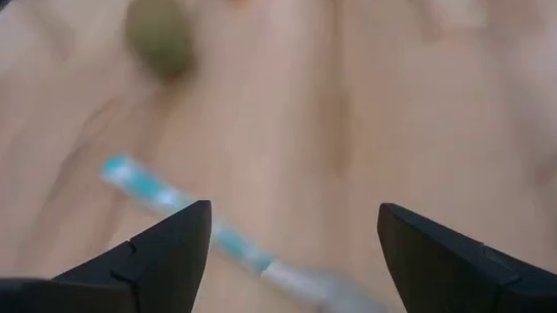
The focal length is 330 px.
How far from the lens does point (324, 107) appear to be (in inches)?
9.59

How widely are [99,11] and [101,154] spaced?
18.2 centimetres

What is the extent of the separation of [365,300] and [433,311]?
0.09 m

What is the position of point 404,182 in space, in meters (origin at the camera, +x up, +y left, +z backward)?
(-0.016, -0.076, -0.207)

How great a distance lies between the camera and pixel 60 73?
0.27 metres

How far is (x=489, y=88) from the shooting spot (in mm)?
251

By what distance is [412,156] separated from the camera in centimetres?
21.7

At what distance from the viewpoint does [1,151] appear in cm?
22.6

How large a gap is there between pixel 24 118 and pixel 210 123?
0.14 meters

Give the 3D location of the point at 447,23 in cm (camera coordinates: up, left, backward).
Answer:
(11.8, -14.9, -29.9)

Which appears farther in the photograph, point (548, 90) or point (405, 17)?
point (405, 17)

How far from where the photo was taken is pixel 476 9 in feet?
1.02

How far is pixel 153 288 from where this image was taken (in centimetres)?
6.4

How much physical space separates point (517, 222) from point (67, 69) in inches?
13.34

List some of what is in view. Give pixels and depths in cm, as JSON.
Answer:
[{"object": "slim silver-blue utensil", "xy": [243, 252], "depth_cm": 18.1}]

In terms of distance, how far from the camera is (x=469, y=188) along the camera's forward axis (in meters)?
0.20
